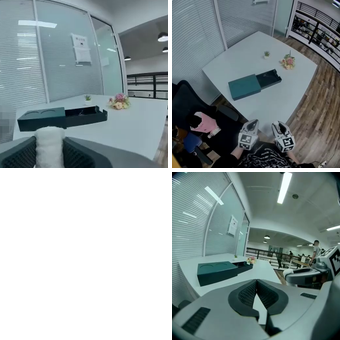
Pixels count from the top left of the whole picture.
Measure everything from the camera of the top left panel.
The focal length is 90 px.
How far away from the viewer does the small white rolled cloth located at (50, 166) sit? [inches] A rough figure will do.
3 inches
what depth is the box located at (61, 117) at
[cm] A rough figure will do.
37 centimeters
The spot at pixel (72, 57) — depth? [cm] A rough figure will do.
133 centimeters
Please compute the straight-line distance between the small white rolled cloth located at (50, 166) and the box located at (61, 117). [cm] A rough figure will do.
31 centimeters
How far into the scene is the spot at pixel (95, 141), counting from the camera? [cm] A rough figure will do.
29 centimeters
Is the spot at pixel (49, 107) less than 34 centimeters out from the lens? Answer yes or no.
No
